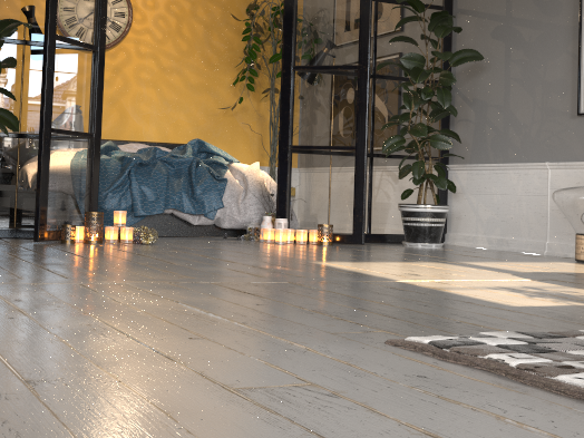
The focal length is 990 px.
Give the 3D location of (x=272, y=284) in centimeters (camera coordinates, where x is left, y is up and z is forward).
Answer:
(7, -24, 367)

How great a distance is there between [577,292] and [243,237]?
3517 millimetres

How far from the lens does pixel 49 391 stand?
5.39 ft

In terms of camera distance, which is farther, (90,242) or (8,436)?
(90,242)

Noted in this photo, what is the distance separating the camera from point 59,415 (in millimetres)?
1484

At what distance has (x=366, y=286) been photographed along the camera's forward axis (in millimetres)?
3694

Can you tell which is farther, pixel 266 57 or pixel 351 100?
pixel 266 57

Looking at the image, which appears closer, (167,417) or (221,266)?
(167,417)

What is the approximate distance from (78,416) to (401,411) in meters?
0.49

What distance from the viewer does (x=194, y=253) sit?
5.30m

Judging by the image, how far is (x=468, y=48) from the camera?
7208mm

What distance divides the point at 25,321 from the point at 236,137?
7180 mm

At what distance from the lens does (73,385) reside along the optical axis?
1700 millimetres

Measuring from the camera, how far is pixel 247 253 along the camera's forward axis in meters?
5.46

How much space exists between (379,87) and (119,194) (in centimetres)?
202

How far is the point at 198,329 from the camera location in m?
2.43

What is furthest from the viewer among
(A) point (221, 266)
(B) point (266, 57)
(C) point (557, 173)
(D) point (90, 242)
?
(B) point (266, 57)

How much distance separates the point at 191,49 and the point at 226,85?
0.49 meters

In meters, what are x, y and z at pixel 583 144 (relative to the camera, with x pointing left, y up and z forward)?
(-1.81, 0.46, 6.07)

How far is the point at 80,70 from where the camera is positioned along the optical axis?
606 centimetres

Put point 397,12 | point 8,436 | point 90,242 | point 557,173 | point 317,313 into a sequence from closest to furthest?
point 8,436 → point 317,313 → point 90,242 → point 557,173 → point 397,12

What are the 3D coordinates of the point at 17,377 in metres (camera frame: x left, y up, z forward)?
(0.48, -0.27, 1.75)

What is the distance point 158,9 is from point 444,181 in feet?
12.3
